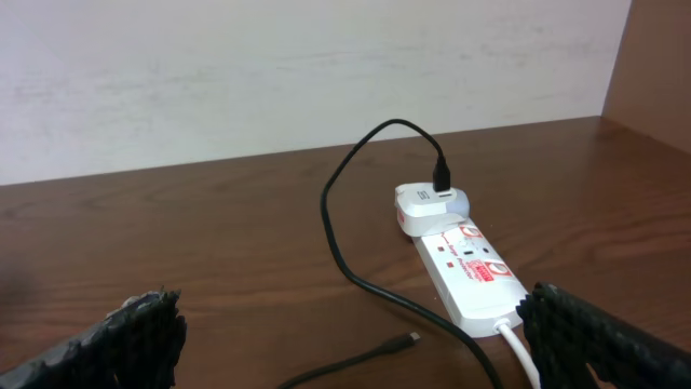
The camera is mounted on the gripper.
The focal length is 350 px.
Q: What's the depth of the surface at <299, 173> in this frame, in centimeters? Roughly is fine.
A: roughly 55 centimeters
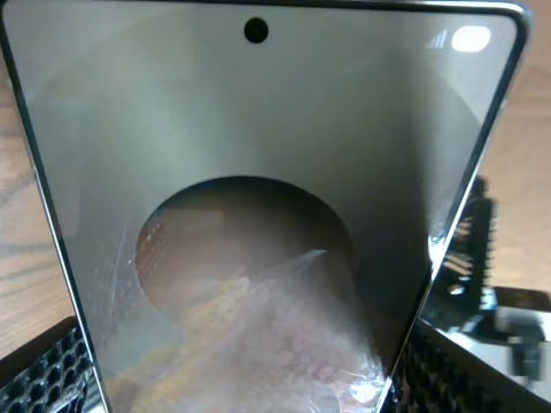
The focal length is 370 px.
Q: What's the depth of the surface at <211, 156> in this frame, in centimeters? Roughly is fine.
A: roughly 7 centimeters
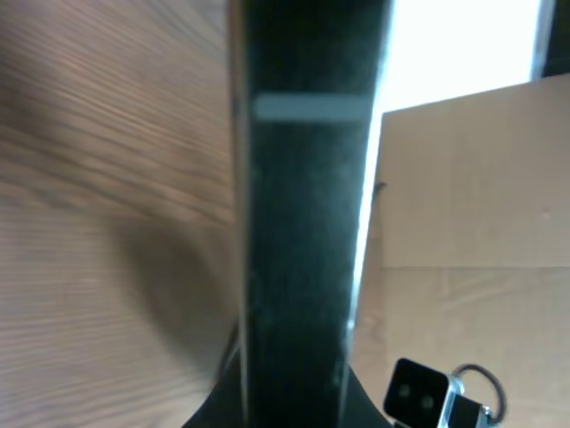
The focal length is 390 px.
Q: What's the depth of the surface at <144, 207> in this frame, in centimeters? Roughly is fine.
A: roughly 35 centimeters
